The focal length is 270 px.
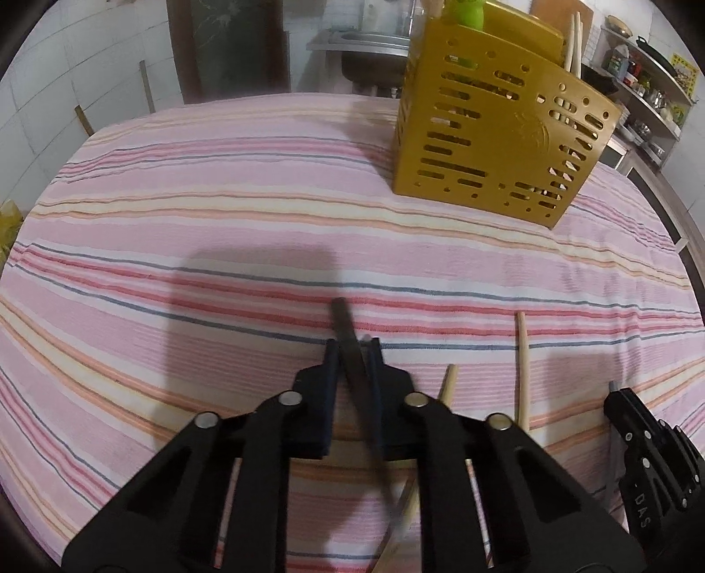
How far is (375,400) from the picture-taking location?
8.1 cm

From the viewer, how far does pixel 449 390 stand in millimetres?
116

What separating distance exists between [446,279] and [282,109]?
25.0 cm

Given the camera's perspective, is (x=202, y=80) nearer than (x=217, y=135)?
No

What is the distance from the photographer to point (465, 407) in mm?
112

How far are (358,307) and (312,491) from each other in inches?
3.62

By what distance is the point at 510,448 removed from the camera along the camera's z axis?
53 millimetres

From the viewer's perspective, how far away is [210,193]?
0.175m

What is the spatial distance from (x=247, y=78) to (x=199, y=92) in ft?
1.029

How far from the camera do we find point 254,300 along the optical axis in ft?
0.445

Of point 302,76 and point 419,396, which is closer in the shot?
point 419,396

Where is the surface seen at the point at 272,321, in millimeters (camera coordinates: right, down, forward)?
(-39, 20, 131)

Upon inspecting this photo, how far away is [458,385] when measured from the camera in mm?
118

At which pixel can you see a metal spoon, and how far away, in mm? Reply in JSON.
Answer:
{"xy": [341, 315], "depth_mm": 134}

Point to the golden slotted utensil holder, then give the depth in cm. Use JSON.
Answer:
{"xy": [498, 146], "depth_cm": 14.4}

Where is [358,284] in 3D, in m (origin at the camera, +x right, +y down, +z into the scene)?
(0.003, 0.002, 0.144)

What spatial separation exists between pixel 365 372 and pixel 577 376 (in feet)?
0.447

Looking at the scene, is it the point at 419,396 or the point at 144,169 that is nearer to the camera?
the point at 419,396

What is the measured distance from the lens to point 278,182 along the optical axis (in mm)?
183
